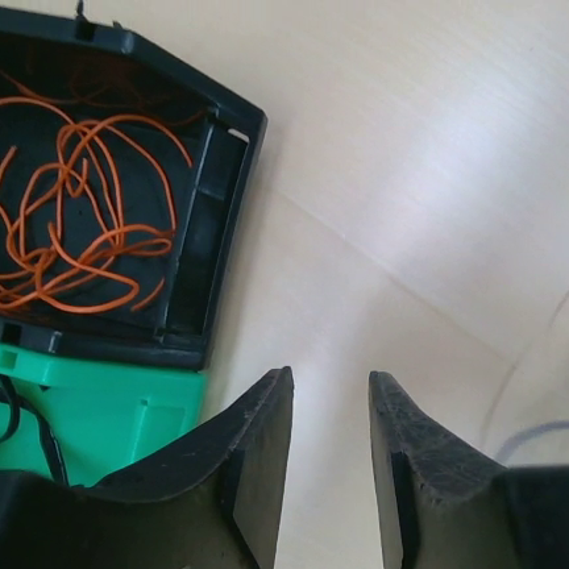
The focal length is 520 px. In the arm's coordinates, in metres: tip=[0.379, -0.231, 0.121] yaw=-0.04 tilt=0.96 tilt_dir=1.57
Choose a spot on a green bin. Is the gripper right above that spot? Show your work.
Green bin: at (121, 408)
Spot straight below the gripper: (351, 371)
Error right in the image ≈ -0.113 m
Error up in the image ≈ -0.018 m
Image right, in the arm's axes = (cos(yaw), sin(yaw)) = (cos(-0.04), sin(-0.04)) = (0.999, -0.040)
Image up, in the arm's axes = (-sin(yaw), cos(yaw)) = (0.040, 0.999)
Move = error right × image right + error up × image up = -0.113 × (0.999, -0.040) + (-0.018) × (0.040, 0.999) = (-0.114, -0.013) m
Goal = tip + move = (0.379, -0.231) + (-0.114, -0.013) = (0.265, -0.244) m
Distance to move = √((-0.114)² + (-0.013)²) = 0.115 m
Lined up (within 0.02 m)? 0.115 ≥ 0.02, so no
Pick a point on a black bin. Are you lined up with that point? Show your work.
Black bin: at (207, 224)
Spot straight below the gripper: (351, 371)
Error right in the image ≈ -0.059 m
Error up in the image ≈ 0.064 m
Image right, in the arm's axes = (cos(yaw), sin(yaw)) = (cos(-0.04), sin(-0.04)) = (0.999, -0.040)
Image up, in the arm's axes = (-sin(yaw), cos(yaw)) = (0.040, 0.999)
Move = error right × image right + error up × image up = -0.059 × (0.999, -0.040) + 0.064 × (0.040, 0.999) = (-0.056, 0.066) m
Goal = tip + move = (0.379, -0.231) + (-0.056, 0.066) = (0.323, -0.165) m
Distance to move = √((-0.056)² + 0.066²) = 0.087 m
Lined up (within 0.02 m)? 0.087 ≥ 0.02, so no
